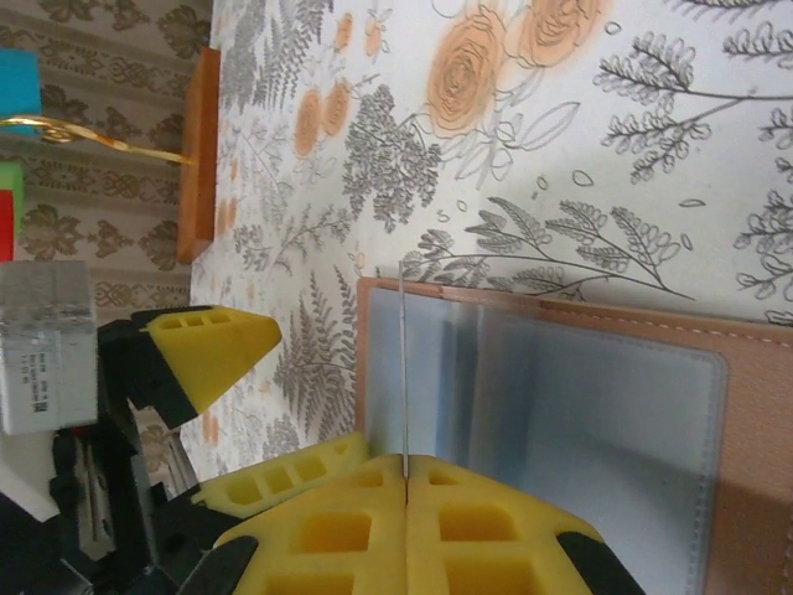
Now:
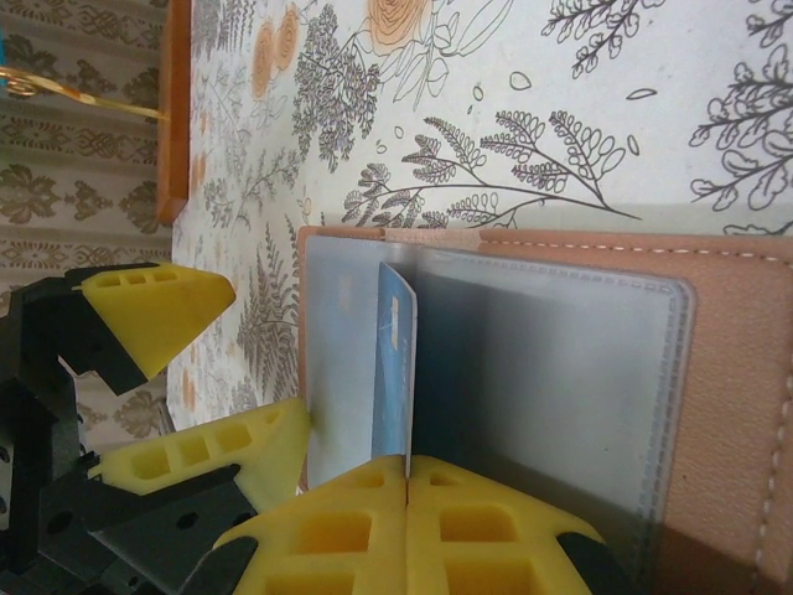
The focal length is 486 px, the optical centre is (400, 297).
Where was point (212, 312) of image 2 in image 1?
[260, 353]
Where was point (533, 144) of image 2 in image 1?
[596, 231]
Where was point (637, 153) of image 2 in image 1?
[690, 248]
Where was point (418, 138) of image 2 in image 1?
[482, 213]
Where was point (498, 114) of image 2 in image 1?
[562, 203]
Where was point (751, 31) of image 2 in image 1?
[779, 169]
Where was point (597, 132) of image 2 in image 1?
[655, 228]
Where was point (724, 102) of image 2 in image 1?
[761, 218]
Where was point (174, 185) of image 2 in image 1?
[201, 227]
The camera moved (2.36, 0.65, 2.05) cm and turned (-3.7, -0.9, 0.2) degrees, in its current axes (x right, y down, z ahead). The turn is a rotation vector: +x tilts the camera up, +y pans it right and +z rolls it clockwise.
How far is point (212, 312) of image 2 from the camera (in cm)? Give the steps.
Match in image 1: (260, 353)
Lens distortion: small
With the camera's turn undone = (260, 353) rotated by (3.7, 0.9, -0.2) degrees = (269, 322)
Parallax in x = 269 - 212 = 57 px
Pixels from centre = 269 - 400 = -131 px
Depth = (focal length * move right - pixels from centre * move ahead) / parallax = (486 * 2.36 - (-131) * 2.05) / 57 = (1146.96 - (-268.55)) / 57 = 1415.51 / 57 = 24.8 cm
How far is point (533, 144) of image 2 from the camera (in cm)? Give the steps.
Match in image 1: (596, 231)
Lens distortion: small
With the camera's turn undone = (596, 231) rotated by (3.7, 0.9, -0.2) degrees = (607, 197)
Parallax in x = 607 - 533 = 74 px
Pixels from centre = 607 - 400 = 207 px
Depth = (focal length * move right - pixels from centre * move ahead) / parallax = (486 * 2.36 - 207 * 2.05) / 74 = (1146.96 - 424.35) / 74 = 722.61 / 74 = 9.8 cm
